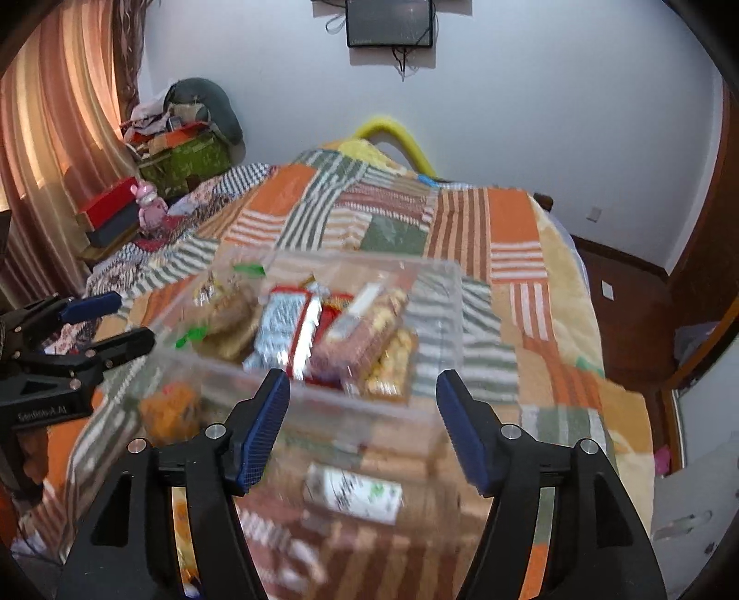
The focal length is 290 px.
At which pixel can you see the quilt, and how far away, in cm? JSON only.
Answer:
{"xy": [517, 222], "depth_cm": 48.3}

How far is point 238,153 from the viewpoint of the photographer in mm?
1508

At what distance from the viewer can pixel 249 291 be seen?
23.9 centimetres

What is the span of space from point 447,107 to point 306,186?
3.210 ft

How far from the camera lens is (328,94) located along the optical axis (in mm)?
1161

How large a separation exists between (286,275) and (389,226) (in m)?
0.230

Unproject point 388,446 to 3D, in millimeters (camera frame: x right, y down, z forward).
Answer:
(20, 103, 192)

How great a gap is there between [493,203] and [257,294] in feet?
1.688

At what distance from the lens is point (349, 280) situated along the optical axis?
0.347 meters

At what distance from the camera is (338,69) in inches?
41.23

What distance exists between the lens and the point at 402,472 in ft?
0.578

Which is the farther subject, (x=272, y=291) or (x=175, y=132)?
(x=175, y=132)

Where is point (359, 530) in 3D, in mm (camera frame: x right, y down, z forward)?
(-1, 149, 147)

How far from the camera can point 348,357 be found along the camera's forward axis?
0.630ft

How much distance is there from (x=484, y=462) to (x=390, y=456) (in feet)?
0.456

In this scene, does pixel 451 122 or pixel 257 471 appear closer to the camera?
pixel 257 471

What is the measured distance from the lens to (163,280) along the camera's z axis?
17.85 inches

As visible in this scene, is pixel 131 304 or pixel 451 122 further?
pixel 451 122
